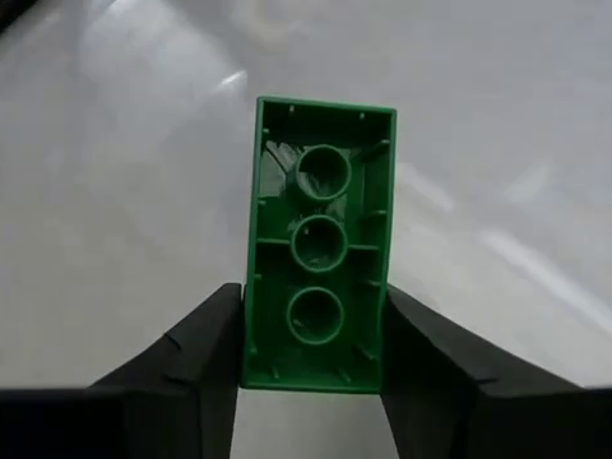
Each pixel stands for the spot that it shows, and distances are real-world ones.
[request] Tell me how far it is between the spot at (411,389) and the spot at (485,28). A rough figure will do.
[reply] 0.20 metres
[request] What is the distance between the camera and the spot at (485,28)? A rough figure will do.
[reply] 0.22 metres
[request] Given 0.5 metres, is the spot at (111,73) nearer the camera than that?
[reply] Yes
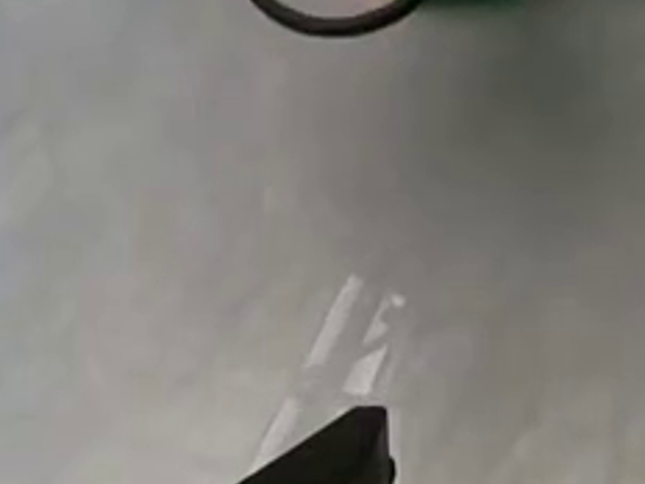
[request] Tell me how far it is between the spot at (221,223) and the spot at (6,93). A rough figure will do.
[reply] 0.14 metres
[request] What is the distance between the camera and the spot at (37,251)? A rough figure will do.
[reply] 0.33 metres
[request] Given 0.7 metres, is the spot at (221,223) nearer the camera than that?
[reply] Yes
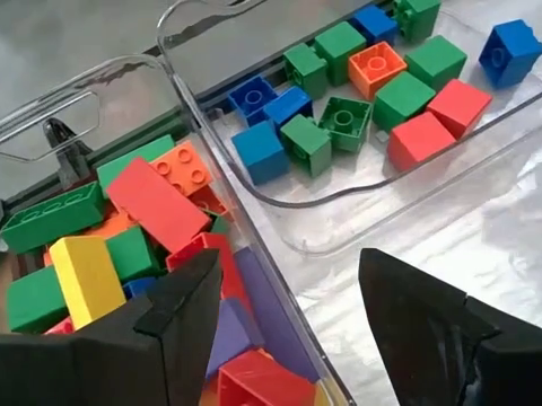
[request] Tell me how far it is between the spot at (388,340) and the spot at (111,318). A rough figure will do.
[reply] 0.07 metres
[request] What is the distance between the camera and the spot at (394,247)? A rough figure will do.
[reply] 0.25 metres
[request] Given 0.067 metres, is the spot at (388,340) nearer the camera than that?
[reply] No
